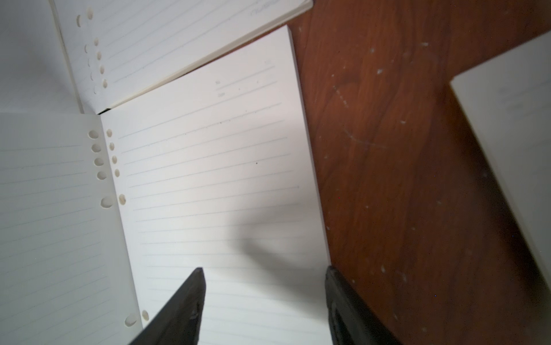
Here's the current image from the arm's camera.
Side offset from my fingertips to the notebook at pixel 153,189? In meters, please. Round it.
0.08 meters left

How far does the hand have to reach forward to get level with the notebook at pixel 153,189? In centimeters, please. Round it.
about 5 centimeters

